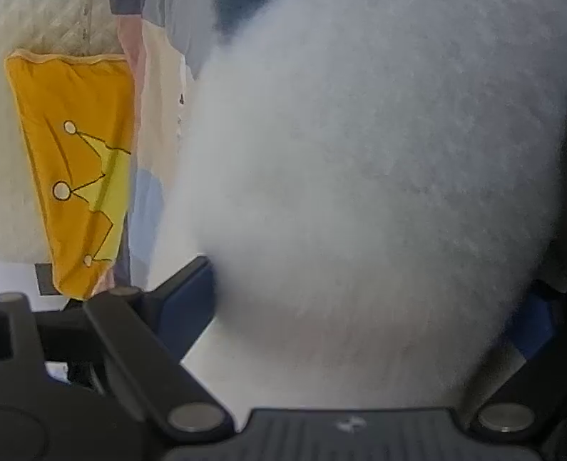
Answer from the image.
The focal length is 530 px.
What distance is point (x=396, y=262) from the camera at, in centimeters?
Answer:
Depth: 9.8 cm.
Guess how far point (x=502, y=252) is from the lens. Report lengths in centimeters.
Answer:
Depth: 9.4 cm.
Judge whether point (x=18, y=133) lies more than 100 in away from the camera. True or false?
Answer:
false
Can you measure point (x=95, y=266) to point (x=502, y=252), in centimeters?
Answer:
Just about 125.1 cm.
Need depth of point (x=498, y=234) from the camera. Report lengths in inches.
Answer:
Estimated at 3.6 in.
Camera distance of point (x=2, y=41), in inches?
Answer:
Its depth is about 41.3 in.
